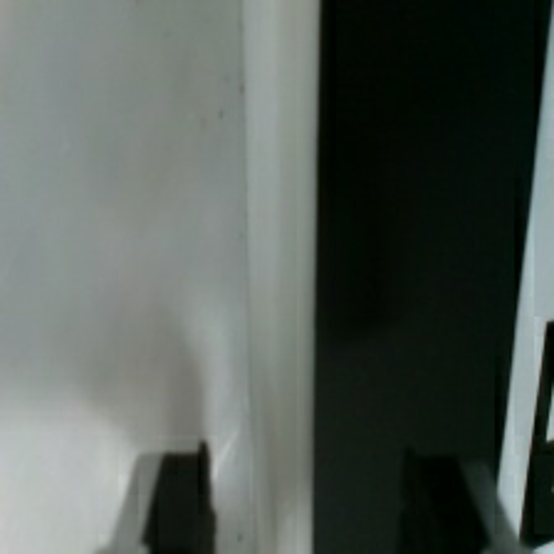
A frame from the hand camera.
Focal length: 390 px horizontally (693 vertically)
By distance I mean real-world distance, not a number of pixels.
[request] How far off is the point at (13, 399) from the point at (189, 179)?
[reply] Just about 43 mm.
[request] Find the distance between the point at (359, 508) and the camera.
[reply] Roughly 111 mm.
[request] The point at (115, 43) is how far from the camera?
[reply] The camera is 72 mm from the point at (115, 43).
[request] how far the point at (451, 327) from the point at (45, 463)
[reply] 101 mm
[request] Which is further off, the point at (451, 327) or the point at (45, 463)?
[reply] The point at (451, 327) is further away.
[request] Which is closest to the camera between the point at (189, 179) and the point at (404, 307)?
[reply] The point at (189, 179), I think.
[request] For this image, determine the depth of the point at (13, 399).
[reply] About 79 mm.
